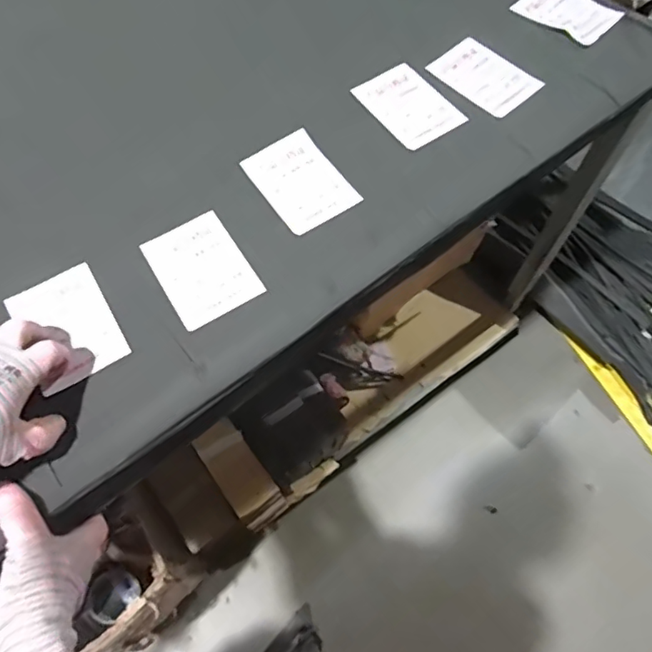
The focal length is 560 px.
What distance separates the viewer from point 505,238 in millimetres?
1271

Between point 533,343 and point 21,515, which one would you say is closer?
point 21,515

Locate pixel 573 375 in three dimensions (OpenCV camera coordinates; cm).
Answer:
(60.0, 11.9, 136.7)

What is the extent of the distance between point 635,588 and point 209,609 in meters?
0.819

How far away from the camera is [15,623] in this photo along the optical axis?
14.21 inches

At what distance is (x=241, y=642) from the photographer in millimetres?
1116

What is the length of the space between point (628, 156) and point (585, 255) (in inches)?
14.16

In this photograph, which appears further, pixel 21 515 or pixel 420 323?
pixel 420 323

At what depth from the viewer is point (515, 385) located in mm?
1369

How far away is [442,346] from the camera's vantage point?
1.265 metres

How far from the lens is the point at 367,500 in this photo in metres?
1.274

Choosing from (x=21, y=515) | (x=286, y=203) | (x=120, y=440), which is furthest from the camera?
(x=286, y=203)

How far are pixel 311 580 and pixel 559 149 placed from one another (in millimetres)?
1027

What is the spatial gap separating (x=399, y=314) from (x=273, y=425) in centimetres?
45.3

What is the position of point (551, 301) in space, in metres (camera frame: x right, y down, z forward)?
(0.529, -0.058, 1.316)

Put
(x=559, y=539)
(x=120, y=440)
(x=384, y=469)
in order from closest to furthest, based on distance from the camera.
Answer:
(x=120, y=440)
(x=559, y=539)
(x=384, y=469)

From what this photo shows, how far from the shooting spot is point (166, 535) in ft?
3.217

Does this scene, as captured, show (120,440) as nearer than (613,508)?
Yes

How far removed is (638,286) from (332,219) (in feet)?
3.981

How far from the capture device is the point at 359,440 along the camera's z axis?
115.7 cm

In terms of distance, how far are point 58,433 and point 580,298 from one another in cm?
123.2

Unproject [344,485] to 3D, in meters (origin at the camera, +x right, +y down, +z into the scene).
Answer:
(0.042, 0.369, 1.295)

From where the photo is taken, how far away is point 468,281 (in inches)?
51.90
